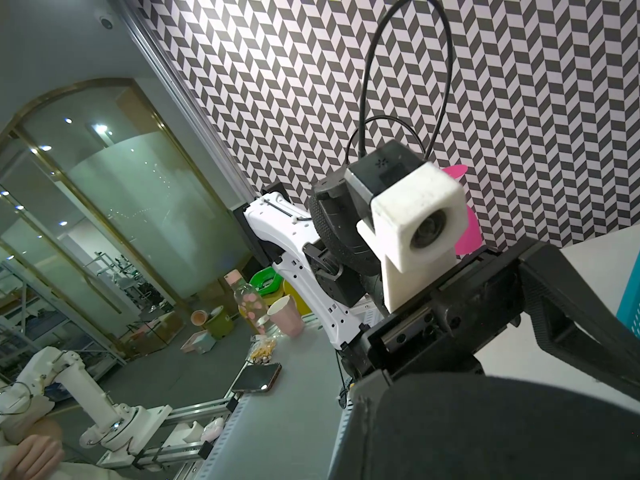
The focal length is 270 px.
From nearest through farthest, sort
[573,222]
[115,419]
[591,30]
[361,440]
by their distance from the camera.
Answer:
1. [361,440]
2. [591,30]
3. [573,222]
4. [115,419]

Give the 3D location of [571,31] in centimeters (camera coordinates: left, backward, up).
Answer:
(-43.7, -42.3, 34.1)

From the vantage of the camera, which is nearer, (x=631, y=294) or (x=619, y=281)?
(x=631, y=294)

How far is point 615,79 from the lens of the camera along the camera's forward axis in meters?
0.431

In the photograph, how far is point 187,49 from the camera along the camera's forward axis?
62.6 centimetres

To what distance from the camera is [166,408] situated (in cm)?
87.2

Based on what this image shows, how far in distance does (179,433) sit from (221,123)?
0.780 m

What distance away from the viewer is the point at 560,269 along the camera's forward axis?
110mm

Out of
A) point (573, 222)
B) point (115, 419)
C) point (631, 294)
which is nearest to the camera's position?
point (631, 294)

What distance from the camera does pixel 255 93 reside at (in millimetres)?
630

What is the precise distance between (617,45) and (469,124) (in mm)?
253

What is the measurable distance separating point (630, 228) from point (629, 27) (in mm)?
368

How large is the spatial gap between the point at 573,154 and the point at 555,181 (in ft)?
0.190

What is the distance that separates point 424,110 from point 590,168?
369 mm

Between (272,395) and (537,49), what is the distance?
0.891 m

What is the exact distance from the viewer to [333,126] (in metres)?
0.617

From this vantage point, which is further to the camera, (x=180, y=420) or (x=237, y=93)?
(x=180, y=420)

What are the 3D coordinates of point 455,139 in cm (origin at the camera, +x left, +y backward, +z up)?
(-29.6, -55.7, 20.4)

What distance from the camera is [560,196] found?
0.543m

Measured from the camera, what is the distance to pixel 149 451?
797 millimetres

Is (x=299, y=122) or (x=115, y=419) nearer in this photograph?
(x=299, y=122)

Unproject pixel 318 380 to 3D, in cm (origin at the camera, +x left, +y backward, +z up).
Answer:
(0.0, -64.6, -31.7)

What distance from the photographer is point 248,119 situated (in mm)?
668
